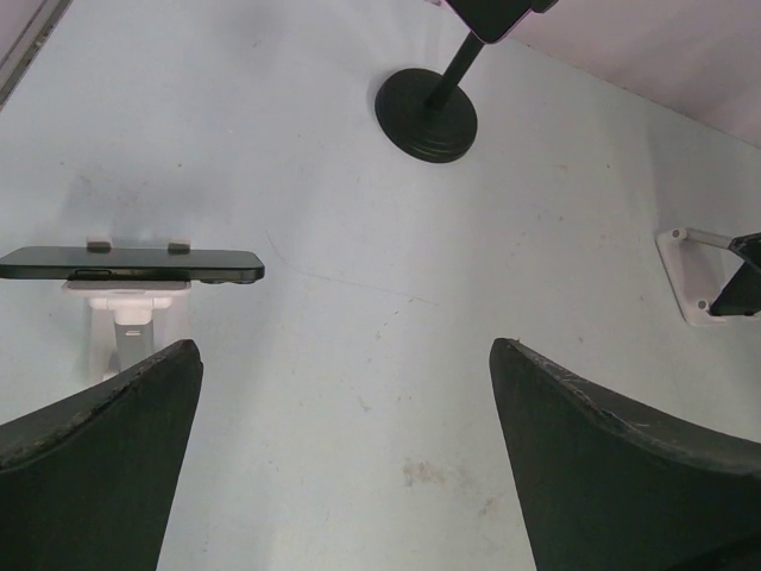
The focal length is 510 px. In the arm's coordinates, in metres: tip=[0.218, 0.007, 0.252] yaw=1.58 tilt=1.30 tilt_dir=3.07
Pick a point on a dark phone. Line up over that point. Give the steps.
Dark phone: at (38, 262)
Where the gripper would land: (247, 441)
Error right in the picture ≈ -0.130 m
Error up in the picture ≈ 0.080 m
Picture right, in the arm's axes = (cos(yaw), sin(yaw)) = (cos(1.58), sin(1.58)) = (-0.009, 1.000)
Picture up, in the arm's axes = (-sin(yaw), cos(yaw)) = (-1.000, -0.009)
Move = error right · picture right + error up · picture up = -0.130 · (-0.009, 1.000) + 0.080 · (-1.000, -0.009) = (-0.079, -0.131) m
Goal = tip + move = (0.218, 0.007) + (-0.079, -0.131) = (0.139, -0.124) m
Distance to move = √((-0.079)² + (-0.131)²) = 0.153 m
Lined up before moving (within 0.02 m)? 0.153 ≥ 0.02, so no
